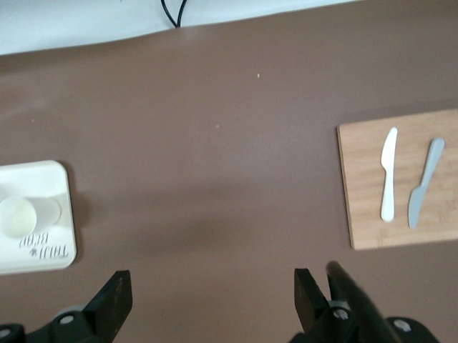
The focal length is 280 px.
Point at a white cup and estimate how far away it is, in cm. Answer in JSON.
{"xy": [24, 216], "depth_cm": 50.4}
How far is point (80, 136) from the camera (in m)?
0.561
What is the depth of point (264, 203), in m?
0.540
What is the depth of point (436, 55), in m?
0.515
